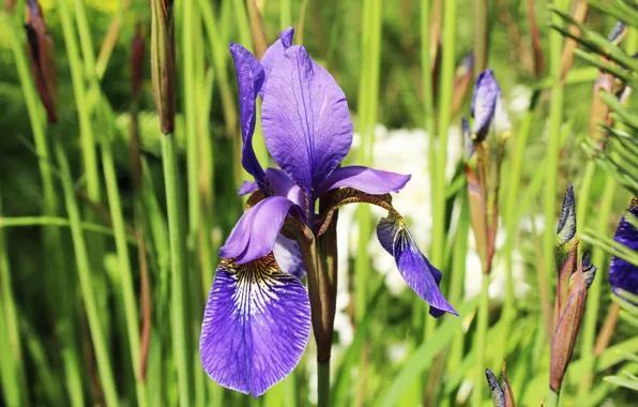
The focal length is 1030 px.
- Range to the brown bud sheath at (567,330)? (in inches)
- Roughly 10.8 in from the viewpoint.
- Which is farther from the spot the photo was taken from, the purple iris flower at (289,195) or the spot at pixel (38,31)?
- The more distant is the spot at pixel (38,31).
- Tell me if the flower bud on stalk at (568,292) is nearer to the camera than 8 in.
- no
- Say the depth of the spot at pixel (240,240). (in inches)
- The depth is 11.0 in.
